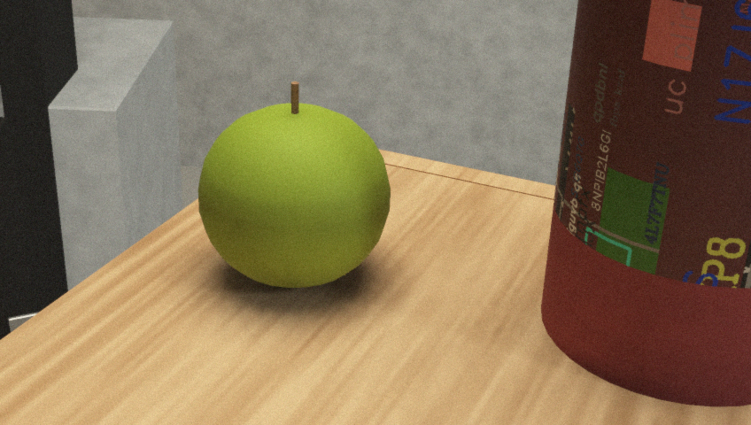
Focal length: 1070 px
Depth reading at point (717, 318)?
1: 0.63m
2: 0.20m
3: 0.43m
4: 0.30m
4
Along the viewing direction, how far away is point (615, 84)?
1: 0.15m
2: 0.29m
2
What distance separates point (718, 81) from the camera?
1: 0.08m
2: 0.04m
3: 0.27m
4: 0.15m
3
What depth would a depth sensor at the camera report for point (199, 78)?
1: 6.57m
2: 3.28m
2
Find the depth of point (406, 111).
1: 3.26m
2: 1.56m
1
What's the z-distance of point (527, 115) from the camera?
1: 1.62m
2: 6.41m
3: 0.81m
4: 3.22m
4
